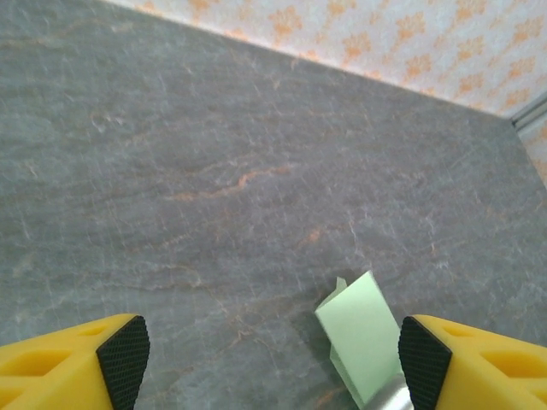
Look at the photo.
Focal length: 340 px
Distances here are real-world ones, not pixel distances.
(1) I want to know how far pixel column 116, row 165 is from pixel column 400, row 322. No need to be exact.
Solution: 38 cm
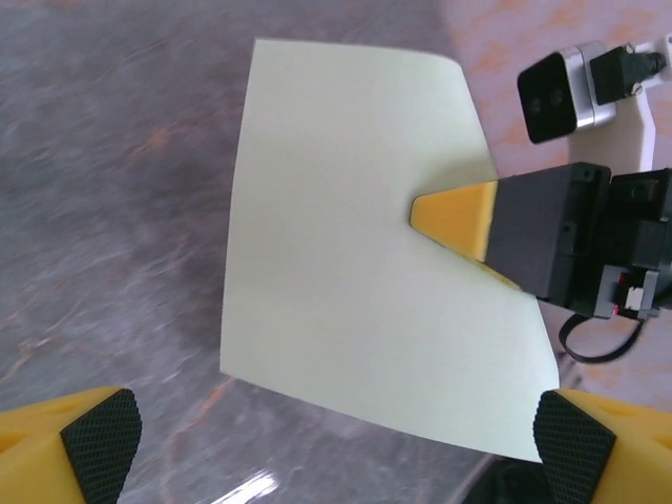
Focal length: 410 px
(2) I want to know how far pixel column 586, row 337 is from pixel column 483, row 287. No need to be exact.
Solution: 62 cm
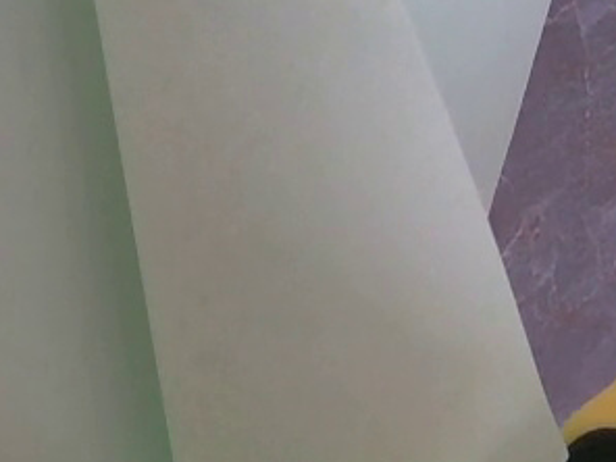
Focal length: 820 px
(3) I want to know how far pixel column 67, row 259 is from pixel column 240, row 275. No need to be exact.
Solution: 2 cm
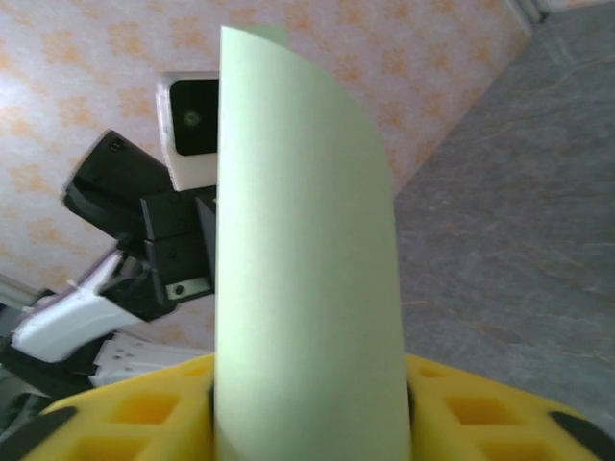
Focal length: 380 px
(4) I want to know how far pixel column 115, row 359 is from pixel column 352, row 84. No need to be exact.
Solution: 59 cm
